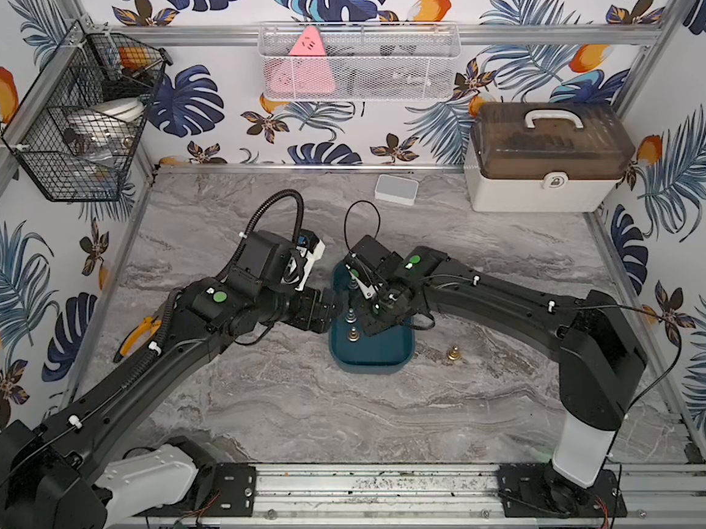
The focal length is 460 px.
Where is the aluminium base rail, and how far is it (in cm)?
(315, 491), 77.4 cm
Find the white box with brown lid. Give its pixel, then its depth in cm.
(512, 167), 104.3 cm
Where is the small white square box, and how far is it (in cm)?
(398, 189), 117.4 cm
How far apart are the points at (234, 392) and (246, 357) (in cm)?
6.9
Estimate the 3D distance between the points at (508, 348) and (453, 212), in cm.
35.6
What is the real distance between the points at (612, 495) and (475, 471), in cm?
21.9
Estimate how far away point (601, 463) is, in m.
0.59
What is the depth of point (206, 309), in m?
0.54
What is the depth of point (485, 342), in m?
0.94
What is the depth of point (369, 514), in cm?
75.1
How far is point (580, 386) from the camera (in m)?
0.47
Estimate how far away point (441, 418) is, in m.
0.84
